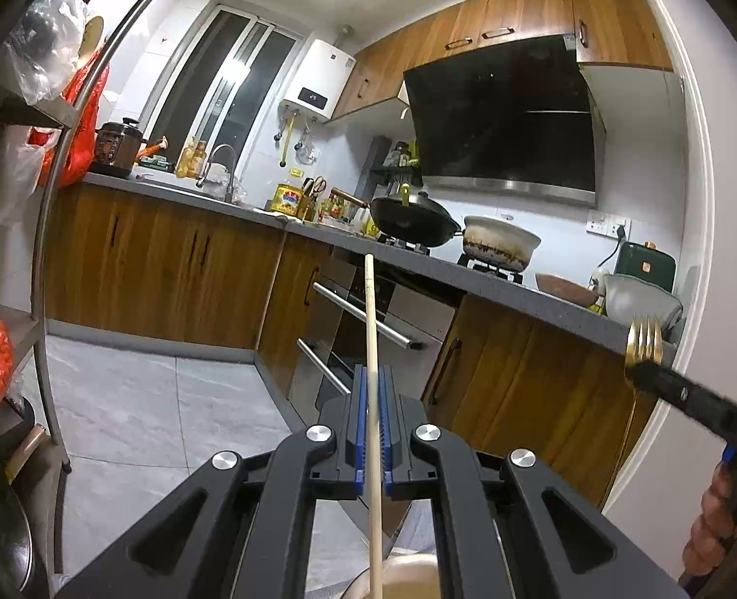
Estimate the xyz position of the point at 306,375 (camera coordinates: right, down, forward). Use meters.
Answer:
(-0.223, 0.275, 1.051)

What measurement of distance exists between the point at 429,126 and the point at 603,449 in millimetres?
1395

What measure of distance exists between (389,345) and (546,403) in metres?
0.406

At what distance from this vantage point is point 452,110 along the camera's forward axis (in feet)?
3.563

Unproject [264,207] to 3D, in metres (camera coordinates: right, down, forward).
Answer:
(-0.653, -0.582, 1.760)

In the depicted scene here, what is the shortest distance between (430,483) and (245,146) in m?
2.143

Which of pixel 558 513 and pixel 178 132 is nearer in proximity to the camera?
pixel 558 513

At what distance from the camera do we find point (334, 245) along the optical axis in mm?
985

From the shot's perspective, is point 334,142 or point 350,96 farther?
point 334,142

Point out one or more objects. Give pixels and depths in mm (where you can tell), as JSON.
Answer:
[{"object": "grey table", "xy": [496, 280], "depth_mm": 506}, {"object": "chopstick", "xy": [372, 354]}, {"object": "pale jar", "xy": [408, 576]}, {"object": "gold fork", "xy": [644, 343]}]

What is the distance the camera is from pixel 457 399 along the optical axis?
1.841 ft

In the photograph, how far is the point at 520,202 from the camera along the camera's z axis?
3.531 feet

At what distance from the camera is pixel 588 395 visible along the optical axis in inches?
14.17

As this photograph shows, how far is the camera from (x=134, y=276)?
3.426ft

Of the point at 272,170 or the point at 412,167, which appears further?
the point at 272,170

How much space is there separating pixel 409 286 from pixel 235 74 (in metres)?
1.976

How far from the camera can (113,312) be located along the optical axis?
1015 millimetres

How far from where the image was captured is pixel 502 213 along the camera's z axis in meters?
1.145
